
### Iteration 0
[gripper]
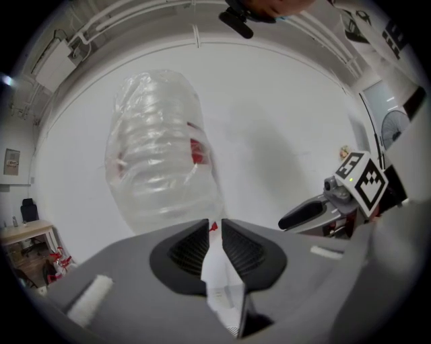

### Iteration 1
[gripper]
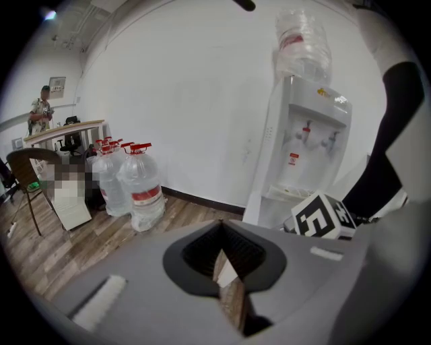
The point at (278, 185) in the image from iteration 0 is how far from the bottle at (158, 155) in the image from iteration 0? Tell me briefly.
About 19.7 in, straight-line.
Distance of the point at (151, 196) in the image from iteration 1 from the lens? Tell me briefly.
Maybe 22.2 in.
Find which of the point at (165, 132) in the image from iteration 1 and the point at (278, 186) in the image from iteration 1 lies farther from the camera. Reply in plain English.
The point at (165, 132) in the image from iteration 1, by depth.
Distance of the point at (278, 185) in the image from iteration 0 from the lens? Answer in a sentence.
The camera is 17.5 in from the point at (278, 185) in the image from iteration 0.
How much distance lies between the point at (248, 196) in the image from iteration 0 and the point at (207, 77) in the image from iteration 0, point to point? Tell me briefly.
approx 26.9 in
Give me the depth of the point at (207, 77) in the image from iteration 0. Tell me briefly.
Approximately 18.2 in.
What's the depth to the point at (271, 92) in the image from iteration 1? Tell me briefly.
Close to 16.3 in.
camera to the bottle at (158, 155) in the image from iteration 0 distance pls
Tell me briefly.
Somewhere near 6.7 in.
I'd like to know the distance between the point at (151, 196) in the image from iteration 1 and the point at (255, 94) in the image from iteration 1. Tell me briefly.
Looks like 33.9 in.
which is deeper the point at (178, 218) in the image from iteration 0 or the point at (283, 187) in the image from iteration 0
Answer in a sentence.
The point at (283, 187) in the image from iteration 0 lies farther out.
